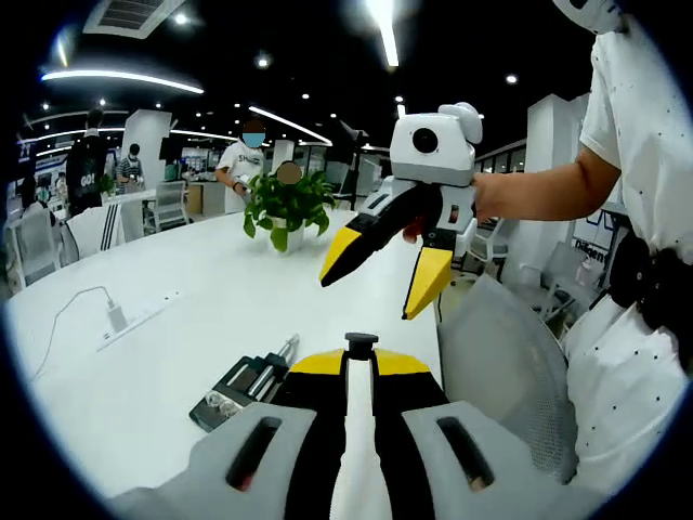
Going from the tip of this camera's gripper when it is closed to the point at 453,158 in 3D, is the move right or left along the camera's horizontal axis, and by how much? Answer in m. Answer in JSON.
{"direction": "right", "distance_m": 0.078}

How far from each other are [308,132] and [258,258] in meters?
5.824

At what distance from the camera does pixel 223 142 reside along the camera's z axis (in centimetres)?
509.6

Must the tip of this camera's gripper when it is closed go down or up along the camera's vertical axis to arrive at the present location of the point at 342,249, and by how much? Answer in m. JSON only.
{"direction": "up", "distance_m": 0.061}

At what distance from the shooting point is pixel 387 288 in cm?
65.4

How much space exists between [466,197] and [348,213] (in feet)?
5.223

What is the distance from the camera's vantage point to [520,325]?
0.279 metres

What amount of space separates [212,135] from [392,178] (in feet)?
22.447

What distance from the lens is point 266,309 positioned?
1.541ft

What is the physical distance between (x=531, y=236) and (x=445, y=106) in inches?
96.59

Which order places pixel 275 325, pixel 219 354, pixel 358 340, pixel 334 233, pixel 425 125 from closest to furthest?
pixel 358 340
pixel 425 125
pixel 219 354
pixel 275 325
pixel 334 233

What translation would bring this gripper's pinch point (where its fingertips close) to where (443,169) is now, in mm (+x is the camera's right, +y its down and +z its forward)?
(73, -130, 63)

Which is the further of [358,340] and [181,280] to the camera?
[181,280]

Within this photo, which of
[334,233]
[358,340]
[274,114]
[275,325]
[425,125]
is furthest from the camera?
[274,114]

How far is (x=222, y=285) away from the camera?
0.523 metres

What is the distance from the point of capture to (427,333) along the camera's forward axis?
46.3 centimetres

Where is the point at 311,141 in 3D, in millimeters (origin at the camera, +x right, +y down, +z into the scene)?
(-1216, -3081, 5728)

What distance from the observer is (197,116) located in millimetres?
4157

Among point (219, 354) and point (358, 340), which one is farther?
point (219, 354)

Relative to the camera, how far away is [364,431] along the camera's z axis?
0.758ft

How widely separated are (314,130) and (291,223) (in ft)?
18.740

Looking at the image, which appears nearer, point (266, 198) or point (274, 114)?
point (266, 198)

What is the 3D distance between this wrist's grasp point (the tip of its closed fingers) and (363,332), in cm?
34.9

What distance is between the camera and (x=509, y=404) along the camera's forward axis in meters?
0.198

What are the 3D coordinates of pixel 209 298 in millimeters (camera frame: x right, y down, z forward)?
(-346, 109, 457)

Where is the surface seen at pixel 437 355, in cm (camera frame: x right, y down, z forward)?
(16.1, 20.1, 39.3)

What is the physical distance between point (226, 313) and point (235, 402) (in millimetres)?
265
